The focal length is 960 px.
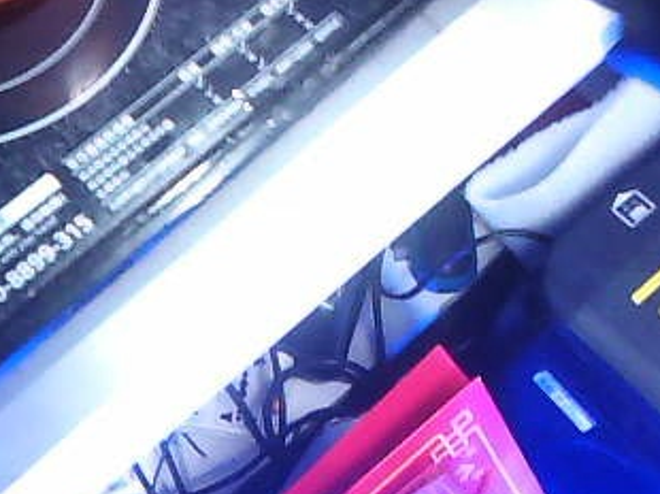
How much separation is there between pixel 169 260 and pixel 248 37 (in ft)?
0.287

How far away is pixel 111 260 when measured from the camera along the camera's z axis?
12.76 inches

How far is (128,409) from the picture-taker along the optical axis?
1.143 ft

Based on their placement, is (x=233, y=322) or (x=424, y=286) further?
(x=424, y=286)

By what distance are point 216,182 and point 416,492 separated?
30.0 centimetres

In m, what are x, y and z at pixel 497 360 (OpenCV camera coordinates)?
(0.124, 0.085, 0.729)

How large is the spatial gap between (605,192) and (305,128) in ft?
1.135

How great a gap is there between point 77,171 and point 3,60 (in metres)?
0.055

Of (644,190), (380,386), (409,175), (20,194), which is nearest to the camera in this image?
(20,194)

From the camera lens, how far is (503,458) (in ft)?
1.997

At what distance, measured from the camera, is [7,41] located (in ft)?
1.160

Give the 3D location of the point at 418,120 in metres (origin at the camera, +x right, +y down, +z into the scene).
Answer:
(0.035, -0.051, 0.394)

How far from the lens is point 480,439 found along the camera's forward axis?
58.1cm

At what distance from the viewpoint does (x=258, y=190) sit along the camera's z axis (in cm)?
36.4

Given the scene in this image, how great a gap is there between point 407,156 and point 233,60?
85mm

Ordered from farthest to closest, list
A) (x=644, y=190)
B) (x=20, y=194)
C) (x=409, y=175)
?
(x=644, y=190) > (x=409, y=175) > (x=20, y=194)

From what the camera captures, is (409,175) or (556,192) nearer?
(409,175)

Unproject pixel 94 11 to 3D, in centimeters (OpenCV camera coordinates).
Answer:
(-8.8, -8.8, 35.9)

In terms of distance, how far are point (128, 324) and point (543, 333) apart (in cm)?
38.0

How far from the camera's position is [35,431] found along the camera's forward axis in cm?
33.1

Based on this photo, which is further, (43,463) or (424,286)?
(424,286)

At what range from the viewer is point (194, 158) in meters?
0.340

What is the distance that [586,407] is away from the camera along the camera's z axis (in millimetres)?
666
